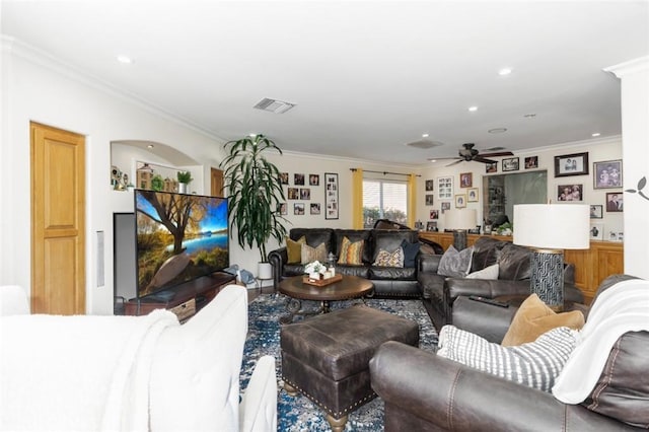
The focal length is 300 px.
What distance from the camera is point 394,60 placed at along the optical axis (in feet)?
7.30

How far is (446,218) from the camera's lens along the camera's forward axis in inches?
195

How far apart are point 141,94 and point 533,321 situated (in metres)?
3.51

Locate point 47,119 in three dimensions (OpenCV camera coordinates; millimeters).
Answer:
(-1988, -694, 2174)

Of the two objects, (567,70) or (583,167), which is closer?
(567,70)

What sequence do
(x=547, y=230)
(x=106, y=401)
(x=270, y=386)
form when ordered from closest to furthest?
1. (x=106, y=401)
2. (x=270, y=386)
3. (x=547, y=230)

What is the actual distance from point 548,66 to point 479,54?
674mm

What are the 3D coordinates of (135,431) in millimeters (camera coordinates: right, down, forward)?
(-352, 401, 565)

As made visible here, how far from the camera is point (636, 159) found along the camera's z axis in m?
2.34

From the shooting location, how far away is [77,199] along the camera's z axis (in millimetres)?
2434

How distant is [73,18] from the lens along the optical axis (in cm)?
174

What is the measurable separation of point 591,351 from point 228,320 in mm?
1074

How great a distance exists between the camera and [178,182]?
409cm

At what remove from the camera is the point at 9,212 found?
1.95m

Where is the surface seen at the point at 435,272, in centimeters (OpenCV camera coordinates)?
(151, 76, 411)

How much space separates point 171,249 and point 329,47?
236 centimetres

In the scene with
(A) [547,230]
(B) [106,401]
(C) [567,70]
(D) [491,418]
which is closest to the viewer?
(B) [106,401]

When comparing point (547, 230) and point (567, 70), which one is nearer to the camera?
point (547, 230)

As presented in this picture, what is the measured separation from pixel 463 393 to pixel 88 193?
297cm

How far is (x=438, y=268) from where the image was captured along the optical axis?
3.98 m

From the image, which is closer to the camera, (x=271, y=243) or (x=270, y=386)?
(x=270, y=386)

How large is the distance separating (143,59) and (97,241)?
154 centimetres

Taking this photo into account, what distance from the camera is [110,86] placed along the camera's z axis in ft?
8.74
